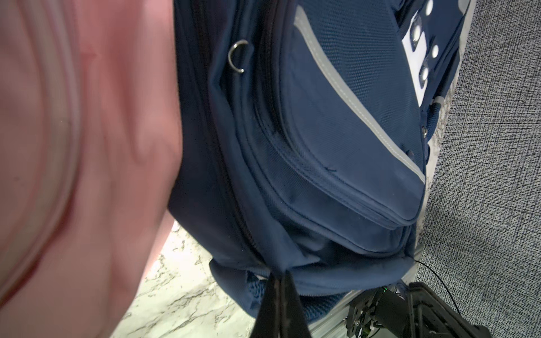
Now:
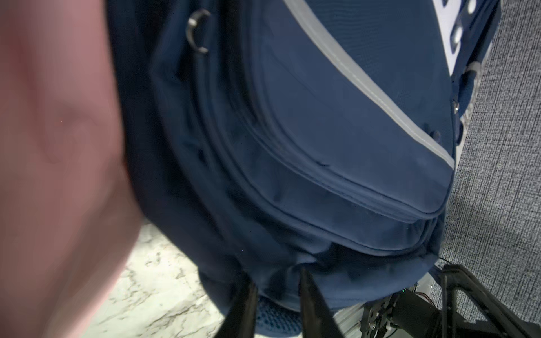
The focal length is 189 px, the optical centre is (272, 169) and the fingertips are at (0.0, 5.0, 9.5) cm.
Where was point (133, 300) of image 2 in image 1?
[160, 281]
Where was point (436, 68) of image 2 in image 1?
[408, 100]
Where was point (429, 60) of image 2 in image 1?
[403, 93]
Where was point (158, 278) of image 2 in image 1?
[181, 262]
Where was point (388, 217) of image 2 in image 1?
[375, 223]
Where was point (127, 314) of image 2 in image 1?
[155, 292]
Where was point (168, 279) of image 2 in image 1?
[188, 264]
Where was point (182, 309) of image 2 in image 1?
[197, 292]
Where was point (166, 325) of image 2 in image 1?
[184, 305]
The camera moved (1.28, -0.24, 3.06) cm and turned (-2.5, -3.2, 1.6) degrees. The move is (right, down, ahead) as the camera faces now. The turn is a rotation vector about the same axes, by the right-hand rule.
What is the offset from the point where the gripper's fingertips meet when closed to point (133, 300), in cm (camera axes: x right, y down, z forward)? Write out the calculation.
In image 1: (160, 281)
Lens distortion: small
Without the rotation = (160, 281) rotated by (2.5, 3.2, -1.6) degrees = (179, 270)
Disparity in x = 179 - 133 = 46 px
Pixels from centre = 179 - 272 = -93 px
Depth = (focal length · move right - pixels from centre · move ahead) / disparity = (189 · 1.28 - (-93) · 3.06) / 46 = (241.92 - (-284.58)) / 46 = 526.5 / 46 = 11.4 cm
Right of the camera ≈ -8.4 cm
Down from the camera ≈ 7.4 cm
From the fingertips = (right, down, depth) - fingertips = (-8.4, 7.4, 11.4) - (0.0, 5.0, 9.5) = (-8.4, 2.4, 1.9) cm
Would closing now pinch that exact spot? no
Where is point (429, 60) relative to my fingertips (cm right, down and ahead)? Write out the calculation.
In image 1: (403, 93)
Lens distortion: small
Without the rotation = (403, 93) rotated by (2.5, 3.2, -1.6) degrees = (420, 76)
Disparity in y = 76 - 60 = 16 px
Pixels from centre = 76 - 169 = -93 px
Depth = (focal length · move down - pixels from centre · move ahead) / disparity = (189 · (-0.24) - (-93) · 3.06) / 16 = (-45.36 - (-284.58)) / 16 = 239.22 / 16 = 15.0 cm
Right of the camera ≈ 12.5 cm
Down from the camera ≈ -8.2 cm
From the fingertips = (right, down, depth) - fingertips = (12.5, -8.2, 15.0) - (0.0, 5.0, 9.5) = (12.5, -13.2, 5.5) cm
Would closing now pinch that exact spot? no
